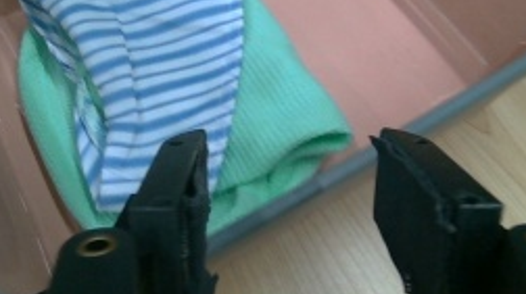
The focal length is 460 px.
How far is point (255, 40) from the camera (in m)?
0.221
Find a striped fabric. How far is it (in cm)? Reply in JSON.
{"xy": [136, 13], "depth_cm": 21.9}
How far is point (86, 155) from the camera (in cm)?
19.7
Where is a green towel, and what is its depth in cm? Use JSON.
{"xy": [289, 124], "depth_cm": 19.8}
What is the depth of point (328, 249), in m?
0.208
